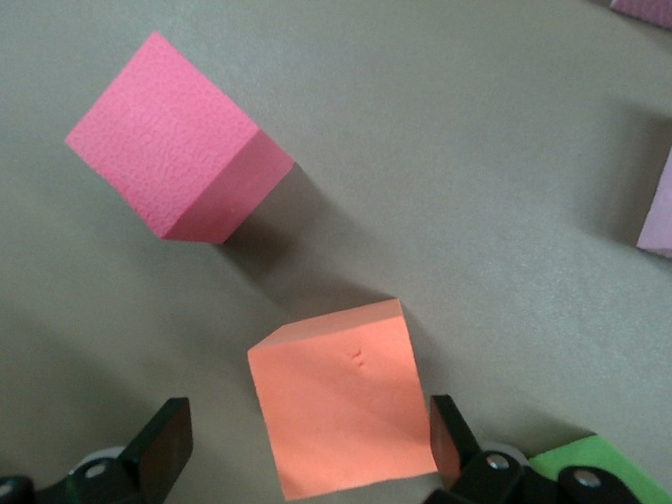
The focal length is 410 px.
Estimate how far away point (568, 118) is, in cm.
19.5
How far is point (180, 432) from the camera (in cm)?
14.0
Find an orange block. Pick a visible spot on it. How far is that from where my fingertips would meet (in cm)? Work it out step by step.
Where the fingertips would meet: at (311, 401), depth ≈ 16.4 cm
Orange block: at (337, 382), depth ≈ 15.3 cm
Ahead = object depth - fingertip depth = 15.3 - 16.4 = -1.1 cm
Right of the fingertips ≈ 1.1 cm
Down from the fingertips ≈ -1.1 cm
Distance = √(ahead² + right² + down²) = √((-1.1)² + 1.1² + (-1.1)²) = 1.9 cm
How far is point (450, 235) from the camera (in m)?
0.202
